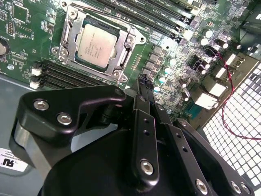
camera depth of the silver chip at column 96, row 43	18.9 cm
the silver chip at column 96, row 43 width estimate	3.9 cm
measured depth of the green circuit board at column 24, row 39	19.6 cm
